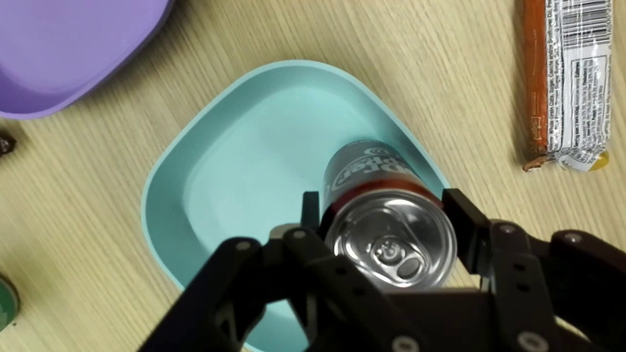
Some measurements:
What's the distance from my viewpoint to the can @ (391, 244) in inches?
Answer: 5.8
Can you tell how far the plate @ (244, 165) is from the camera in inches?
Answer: 9.9
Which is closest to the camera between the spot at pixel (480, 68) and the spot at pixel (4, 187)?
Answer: spot at pixel (480, 68)
